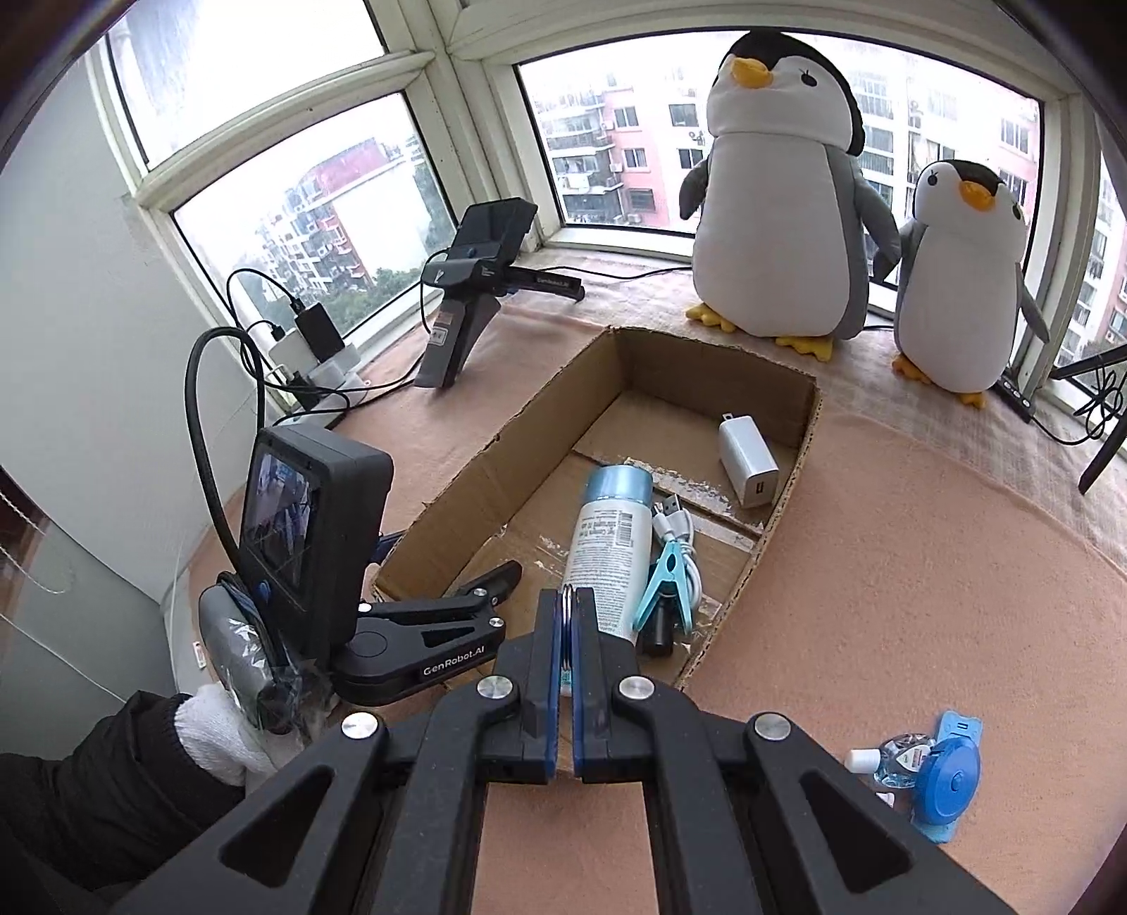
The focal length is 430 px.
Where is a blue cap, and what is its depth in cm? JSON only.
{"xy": [620, 481], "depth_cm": 25.8}
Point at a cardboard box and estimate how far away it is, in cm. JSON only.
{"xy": [643, 398], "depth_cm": 33.9}
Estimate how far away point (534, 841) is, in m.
0.166
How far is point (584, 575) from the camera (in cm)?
22.7
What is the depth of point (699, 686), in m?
0.204
